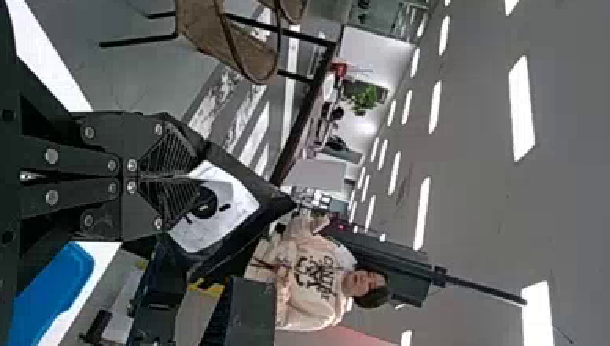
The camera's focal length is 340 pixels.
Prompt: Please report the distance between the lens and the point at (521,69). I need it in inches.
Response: 138.9

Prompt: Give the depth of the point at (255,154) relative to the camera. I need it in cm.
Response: 486.3

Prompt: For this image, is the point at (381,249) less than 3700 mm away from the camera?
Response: yes

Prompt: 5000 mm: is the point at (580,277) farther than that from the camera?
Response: no

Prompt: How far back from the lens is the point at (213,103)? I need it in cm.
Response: 289.6

